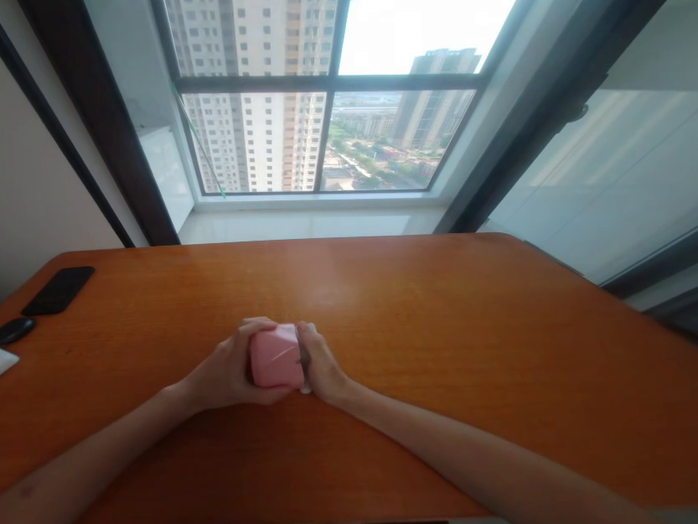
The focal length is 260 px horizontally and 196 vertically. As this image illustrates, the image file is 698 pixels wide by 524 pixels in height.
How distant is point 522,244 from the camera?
2.602 feet

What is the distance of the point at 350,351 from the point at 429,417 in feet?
0.451

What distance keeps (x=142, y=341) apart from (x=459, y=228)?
949 mm

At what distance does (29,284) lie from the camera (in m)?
0.401

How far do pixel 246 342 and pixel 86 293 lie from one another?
17.48 inches

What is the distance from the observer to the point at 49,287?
0.406m

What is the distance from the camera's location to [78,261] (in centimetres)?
48.6

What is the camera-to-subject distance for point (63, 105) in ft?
1.062

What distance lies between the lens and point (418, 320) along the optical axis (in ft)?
1.650

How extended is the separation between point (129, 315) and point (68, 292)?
0.185 meters

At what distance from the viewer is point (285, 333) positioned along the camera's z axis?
0.324m

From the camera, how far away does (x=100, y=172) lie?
0.428 metres

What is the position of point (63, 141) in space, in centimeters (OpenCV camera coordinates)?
(-51.1, -29.4, 33.7)

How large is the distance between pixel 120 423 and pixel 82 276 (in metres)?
0.452

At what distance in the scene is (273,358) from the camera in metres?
0.297

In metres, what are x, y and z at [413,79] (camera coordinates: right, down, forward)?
(0.442, -1.733, 2.033)

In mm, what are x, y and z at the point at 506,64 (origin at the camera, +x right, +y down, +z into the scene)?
(829, -1442, 1710)
